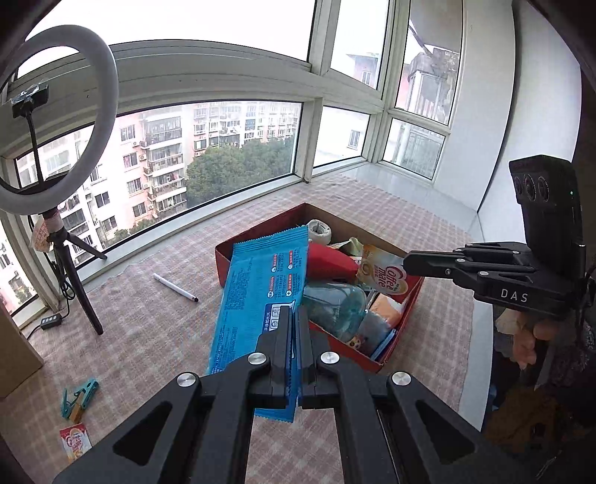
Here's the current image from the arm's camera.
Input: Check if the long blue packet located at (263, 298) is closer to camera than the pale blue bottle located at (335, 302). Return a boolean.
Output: True
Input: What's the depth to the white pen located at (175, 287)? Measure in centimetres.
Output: I'd estimate 37.6cm.
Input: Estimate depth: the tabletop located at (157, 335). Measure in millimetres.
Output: Depth: 301mm.
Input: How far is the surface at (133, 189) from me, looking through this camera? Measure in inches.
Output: Looks like 16.0in.
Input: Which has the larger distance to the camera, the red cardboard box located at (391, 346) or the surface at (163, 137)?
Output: The surface at (163, 137) is farther.
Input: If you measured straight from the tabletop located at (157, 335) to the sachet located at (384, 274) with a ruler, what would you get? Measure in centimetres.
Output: roughly 33.8cm
